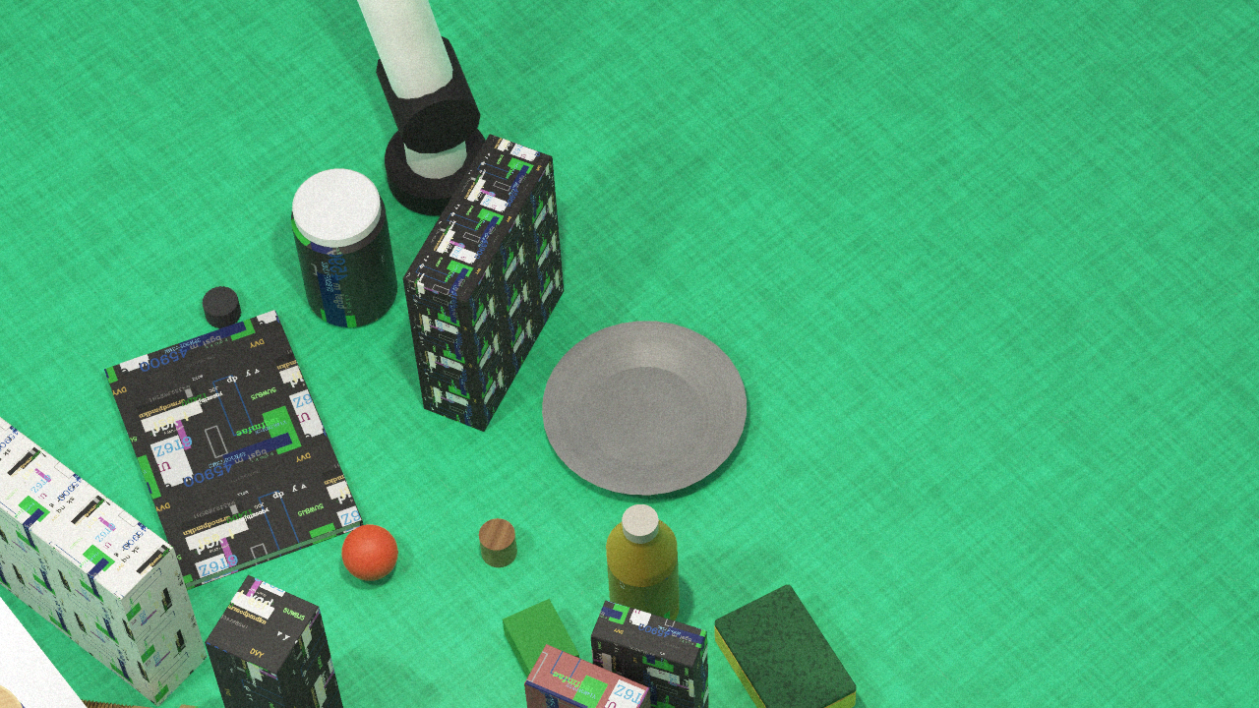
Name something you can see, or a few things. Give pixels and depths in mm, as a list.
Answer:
- box [485,282]: 2686 mm
- jar [344,248]: 2794 mm

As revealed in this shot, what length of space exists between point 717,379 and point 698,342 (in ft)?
0.13

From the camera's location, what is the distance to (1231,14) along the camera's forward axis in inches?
120.67

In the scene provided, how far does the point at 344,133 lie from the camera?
302.0cm

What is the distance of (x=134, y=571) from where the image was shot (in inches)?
100.29

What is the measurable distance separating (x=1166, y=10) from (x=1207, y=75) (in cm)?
8.6

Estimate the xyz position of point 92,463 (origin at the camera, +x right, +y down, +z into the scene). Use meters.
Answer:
(-0.479, 0.098, 2.830)

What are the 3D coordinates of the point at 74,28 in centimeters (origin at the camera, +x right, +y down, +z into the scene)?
(-54.3, -31.9, 309.9)

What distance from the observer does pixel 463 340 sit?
271.4 centimetres

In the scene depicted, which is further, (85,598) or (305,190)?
(305,190)

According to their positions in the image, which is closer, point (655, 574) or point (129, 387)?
point (655, 574)

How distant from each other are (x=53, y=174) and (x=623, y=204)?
21.33 inches

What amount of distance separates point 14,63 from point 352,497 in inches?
24.08

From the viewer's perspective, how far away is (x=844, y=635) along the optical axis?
2715mm

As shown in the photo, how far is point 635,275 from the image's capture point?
9.585 ft

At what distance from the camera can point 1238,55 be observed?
9.966 feet

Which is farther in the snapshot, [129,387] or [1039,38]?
[1039,38]

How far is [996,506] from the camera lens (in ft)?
9.12
